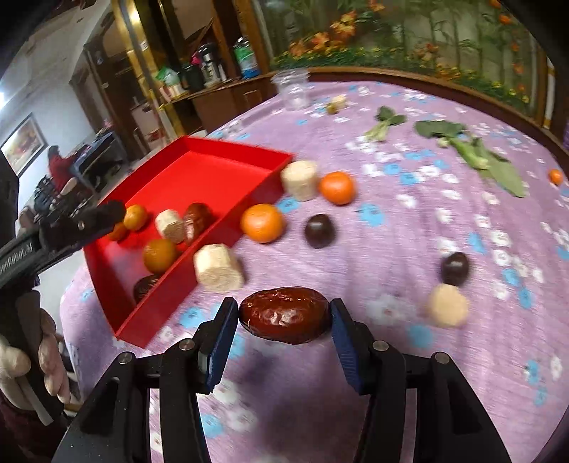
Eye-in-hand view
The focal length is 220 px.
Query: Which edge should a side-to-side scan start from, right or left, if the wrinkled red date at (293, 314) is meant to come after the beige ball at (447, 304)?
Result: Right
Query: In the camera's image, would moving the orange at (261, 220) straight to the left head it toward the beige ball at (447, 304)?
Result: No
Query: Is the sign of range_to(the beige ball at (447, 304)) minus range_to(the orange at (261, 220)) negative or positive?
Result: Negative
